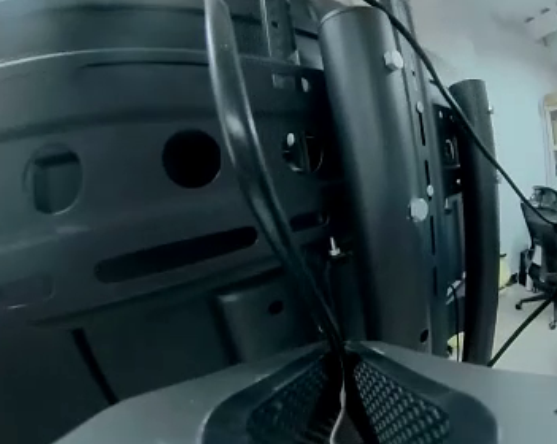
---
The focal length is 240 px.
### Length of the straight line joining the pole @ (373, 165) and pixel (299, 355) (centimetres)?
10.6 cm

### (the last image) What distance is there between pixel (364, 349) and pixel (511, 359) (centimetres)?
209.4 cm

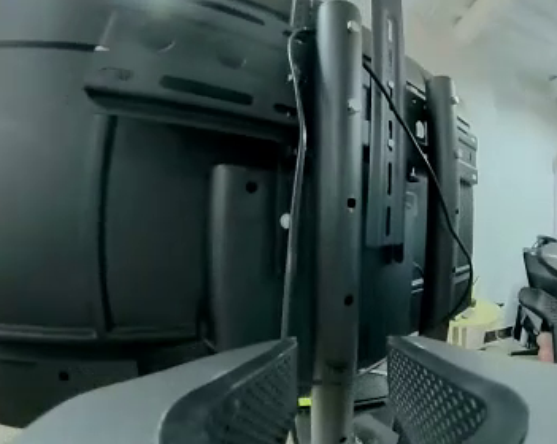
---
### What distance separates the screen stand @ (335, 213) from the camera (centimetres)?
21.0 cm

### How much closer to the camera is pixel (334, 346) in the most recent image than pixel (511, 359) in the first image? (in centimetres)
84.1 cm

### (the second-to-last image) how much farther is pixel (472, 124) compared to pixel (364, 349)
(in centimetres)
12.7 cm

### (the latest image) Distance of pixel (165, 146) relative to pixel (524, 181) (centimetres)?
271.7 cm

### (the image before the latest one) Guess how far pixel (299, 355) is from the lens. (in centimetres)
9.3 cm

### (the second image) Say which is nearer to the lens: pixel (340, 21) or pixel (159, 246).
pixel (340, 21)

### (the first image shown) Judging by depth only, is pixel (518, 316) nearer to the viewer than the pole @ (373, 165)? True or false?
false

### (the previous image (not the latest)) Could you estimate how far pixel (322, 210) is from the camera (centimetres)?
15.7 cm

